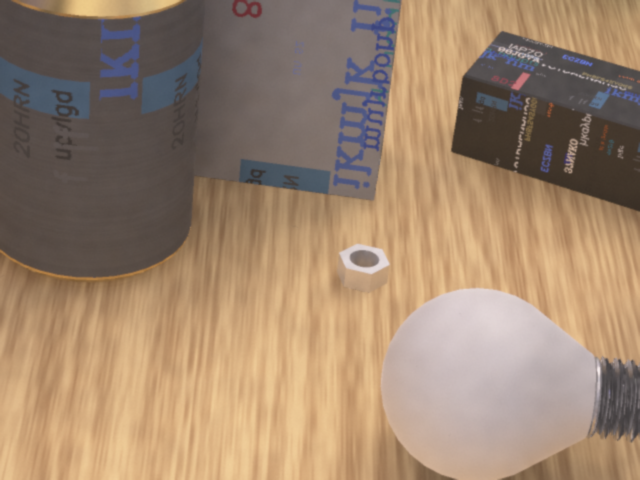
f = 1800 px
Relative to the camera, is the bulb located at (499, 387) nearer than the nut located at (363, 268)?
yep

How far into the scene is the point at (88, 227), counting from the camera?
0.607 m

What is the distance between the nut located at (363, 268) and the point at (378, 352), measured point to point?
0.037 m

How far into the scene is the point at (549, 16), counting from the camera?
0.823 m

